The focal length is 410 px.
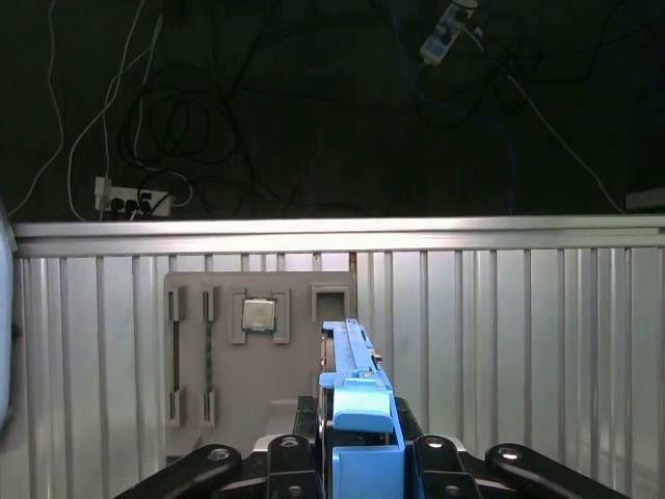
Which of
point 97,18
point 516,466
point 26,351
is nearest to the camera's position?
point 516,466

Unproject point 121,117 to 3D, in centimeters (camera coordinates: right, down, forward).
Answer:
(-65.1, -42.2, 125.5)

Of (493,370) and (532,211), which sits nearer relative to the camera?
(493,370)

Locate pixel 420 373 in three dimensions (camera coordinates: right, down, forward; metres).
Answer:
(0.099, 0.134, 0.463)

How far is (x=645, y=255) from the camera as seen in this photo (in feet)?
1.54

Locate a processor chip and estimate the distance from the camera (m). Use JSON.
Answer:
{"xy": [258, 315], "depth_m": 0.435}

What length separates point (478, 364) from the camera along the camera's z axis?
1.527 ft

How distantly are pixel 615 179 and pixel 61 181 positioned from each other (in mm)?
1757

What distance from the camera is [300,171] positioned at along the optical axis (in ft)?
4.18

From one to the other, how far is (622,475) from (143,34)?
4.994 feet

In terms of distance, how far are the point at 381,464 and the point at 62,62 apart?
1560 mm

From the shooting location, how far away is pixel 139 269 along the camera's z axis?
45.2cm

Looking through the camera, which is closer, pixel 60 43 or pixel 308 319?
pixel 308 319

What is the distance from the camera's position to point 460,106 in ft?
4.23

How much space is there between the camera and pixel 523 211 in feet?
4.30

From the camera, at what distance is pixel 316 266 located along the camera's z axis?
0.46 metres

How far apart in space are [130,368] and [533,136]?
1.32m

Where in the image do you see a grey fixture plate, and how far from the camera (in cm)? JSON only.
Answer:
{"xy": [230, 386], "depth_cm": 44.7}

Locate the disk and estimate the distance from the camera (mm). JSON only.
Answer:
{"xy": [353, 375], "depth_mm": 150}

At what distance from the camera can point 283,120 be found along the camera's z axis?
1.27 meters
